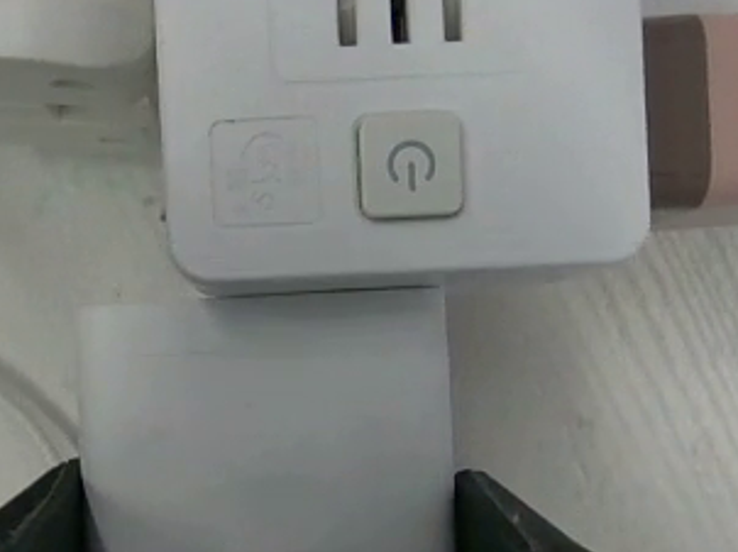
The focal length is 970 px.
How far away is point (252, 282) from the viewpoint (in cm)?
11.5

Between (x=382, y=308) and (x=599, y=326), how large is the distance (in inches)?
2.81

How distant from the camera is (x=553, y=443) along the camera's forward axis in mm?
195

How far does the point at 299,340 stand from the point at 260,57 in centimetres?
4.1

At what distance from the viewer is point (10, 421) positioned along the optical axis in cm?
20.8

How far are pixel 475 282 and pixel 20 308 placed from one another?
12.0cm

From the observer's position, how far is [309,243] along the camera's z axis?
11.2cm

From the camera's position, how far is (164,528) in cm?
12.9

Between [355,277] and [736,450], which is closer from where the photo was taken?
[355,277]

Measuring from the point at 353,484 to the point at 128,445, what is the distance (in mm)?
32

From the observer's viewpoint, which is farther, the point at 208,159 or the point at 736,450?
the point at 736,450

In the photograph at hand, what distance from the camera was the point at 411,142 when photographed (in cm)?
11.1

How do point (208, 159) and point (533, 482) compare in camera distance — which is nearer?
point (208, 159)

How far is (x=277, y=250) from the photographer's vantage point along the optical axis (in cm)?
11.3

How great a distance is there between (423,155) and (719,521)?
0.397 ft

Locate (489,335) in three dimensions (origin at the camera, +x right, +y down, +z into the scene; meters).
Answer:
(0.024, 0.012, 0.195)

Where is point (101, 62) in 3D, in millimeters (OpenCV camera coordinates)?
(-33, -26, 119)

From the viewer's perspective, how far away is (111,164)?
20.1 centimetres

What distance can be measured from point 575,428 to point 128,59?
11.8 cm

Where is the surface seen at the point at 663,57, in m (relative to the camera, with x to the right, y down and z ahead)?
(0.040, -0.029, 0.138)

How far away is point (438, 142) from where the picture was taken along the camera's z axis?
11.1 cm
